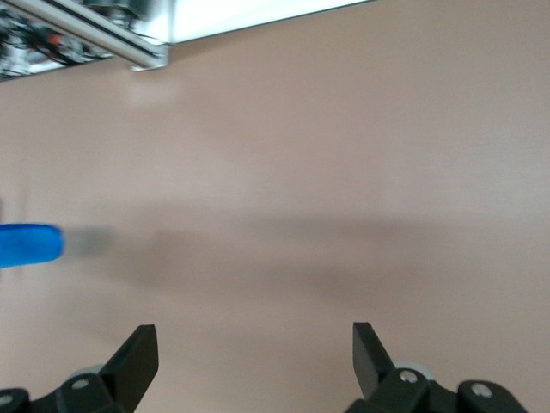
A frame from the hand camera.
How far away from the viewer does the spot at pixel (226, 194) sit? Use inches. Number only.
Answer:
22.7
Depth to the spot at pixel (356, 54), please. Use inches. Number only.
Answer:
18.6
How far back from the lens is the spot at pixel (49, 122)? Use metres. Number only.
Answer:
0.805
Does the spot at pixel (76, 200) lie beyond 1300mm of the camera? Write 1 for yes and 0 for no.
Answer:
0
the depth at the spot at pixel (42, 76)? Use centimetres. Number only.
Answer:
81.1
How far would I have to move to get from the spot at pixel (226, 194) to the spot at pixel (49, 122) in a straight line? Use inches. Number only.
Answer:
21.8
